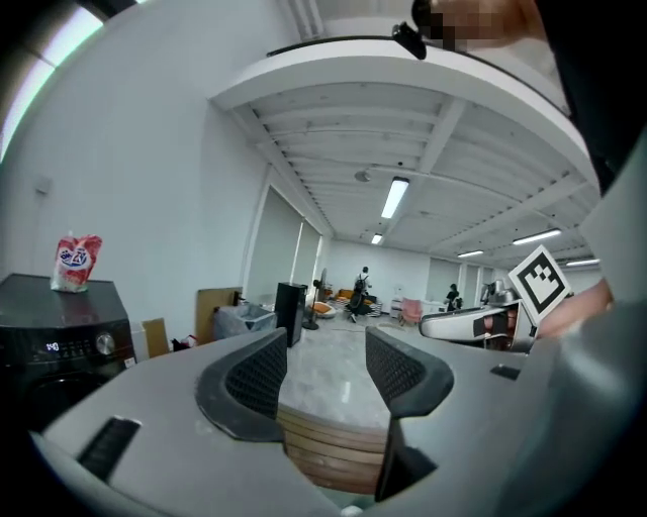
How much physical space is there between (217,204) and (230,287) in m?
0.96

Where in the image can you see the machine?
(61,333)

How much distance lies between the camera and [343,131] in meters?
1.40

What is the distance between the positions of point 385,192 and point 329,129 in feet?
4.89

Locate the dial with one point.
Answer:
(104,344)

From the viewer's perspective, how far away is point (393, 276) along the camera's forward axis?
528.9cm

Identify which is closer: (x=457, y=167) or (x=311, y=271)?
(x=457, y=167)

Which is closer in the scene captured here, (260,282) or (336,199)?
(260,282)

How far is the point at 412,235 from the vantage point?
4.18 m

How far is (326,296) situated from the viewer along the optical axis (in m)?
5.76

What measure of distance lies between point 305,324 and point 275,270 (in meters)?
1.55

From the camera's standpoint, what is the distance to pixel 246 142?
54.96 inches

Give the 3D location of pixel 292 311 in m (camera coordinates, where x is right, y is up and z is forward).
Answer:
(-0.567, -0.892, 2.373)

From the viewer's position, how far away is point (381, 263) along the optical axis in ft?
17.85

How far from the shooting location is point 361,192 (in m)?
2.66

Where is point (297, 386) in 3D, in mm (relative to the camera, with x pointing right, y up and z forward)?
(-341, -1492, 1425)

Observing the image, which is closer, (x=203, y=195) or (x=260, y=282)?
(x=203, y=195)

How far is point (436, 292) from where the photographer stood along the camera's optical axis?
15.676ft

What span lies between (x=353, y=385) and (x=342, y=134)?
3.03 metres
